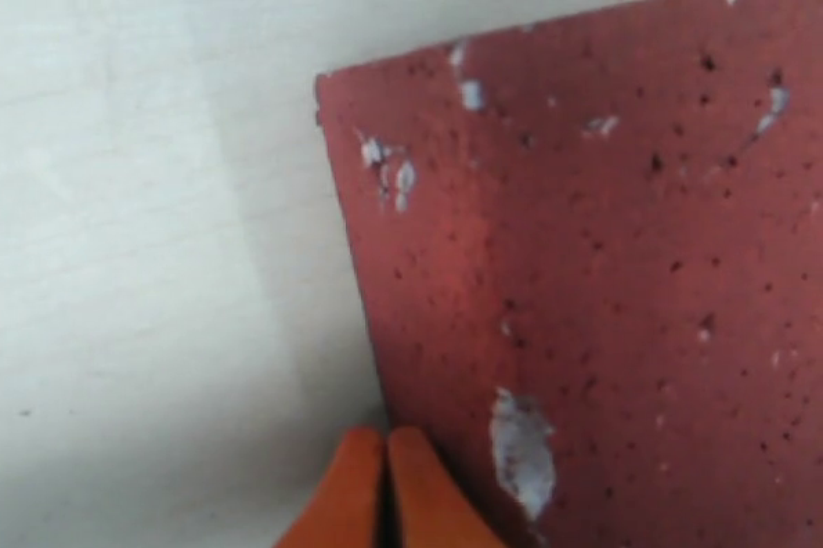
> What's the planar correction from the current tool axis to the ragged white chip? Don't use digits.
right eighteen millimetres and up twenty-two millimetres
